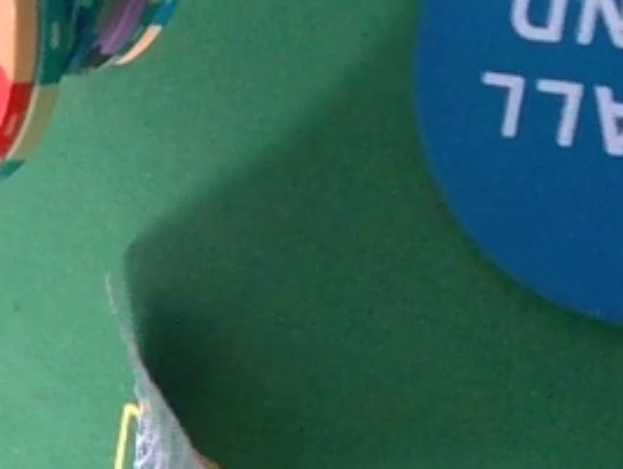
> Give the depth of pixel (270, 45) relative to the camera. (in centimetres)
Approximately 12.1cm.
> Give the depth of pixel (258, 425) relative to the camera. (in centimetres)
Approximately 13.0cm.
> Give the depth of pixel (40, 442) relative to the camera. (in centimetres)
Approximately 16.8cm.
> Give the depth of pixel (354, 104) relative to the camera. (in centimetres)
Approximately 11.4cm.
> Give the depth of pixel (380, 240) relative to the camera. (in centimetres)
Approximately 11.4cm.
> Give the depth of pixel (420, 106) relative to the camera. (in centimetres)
Approximately 10.3cm.
